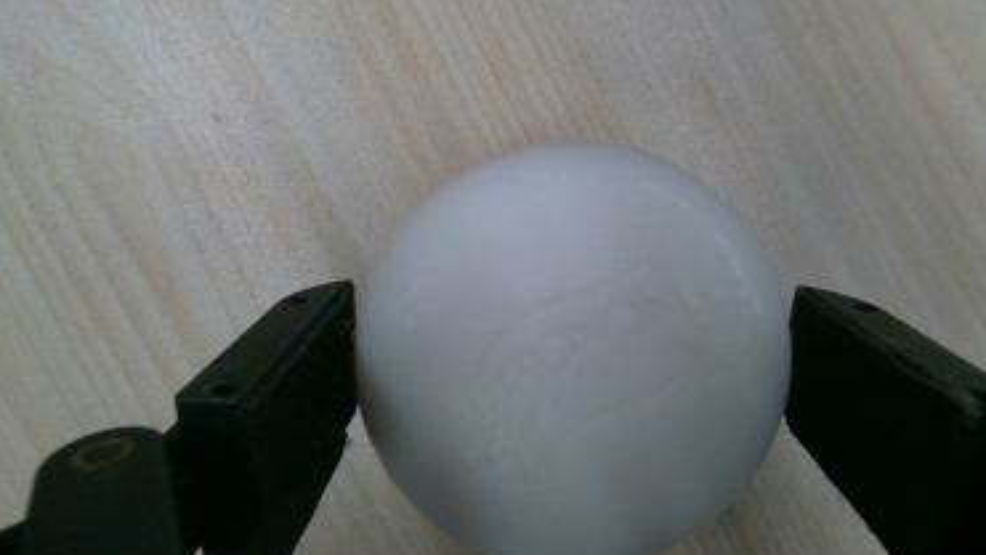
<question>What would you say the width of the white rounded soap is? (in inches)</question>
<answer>2.5in.</answer>
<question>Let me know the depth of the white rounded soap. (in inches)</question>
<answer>3.2in.</answer>
